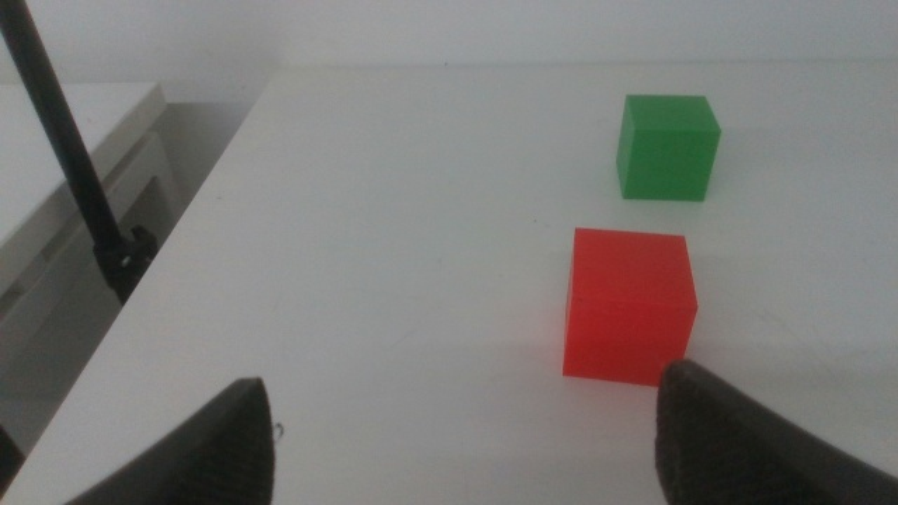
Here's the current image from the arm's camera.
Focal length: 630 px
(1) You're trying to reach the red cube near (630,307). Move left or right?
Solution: right
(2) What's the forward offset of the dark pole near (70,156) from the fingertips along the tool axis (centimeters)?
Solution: 29.1 centimeters
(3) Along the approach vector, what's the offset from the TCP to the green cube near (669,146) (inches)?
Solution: 11.4 inches
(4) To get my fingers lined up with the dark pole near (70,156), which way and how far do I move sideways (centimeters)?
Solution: left by 23.8 centimeters
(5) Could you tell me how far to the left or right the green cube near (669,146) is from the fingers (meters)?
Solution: right by 0.133 meters
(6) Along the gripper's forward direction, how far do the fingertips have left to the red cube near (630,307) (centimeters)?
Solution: 14.1 centimeters
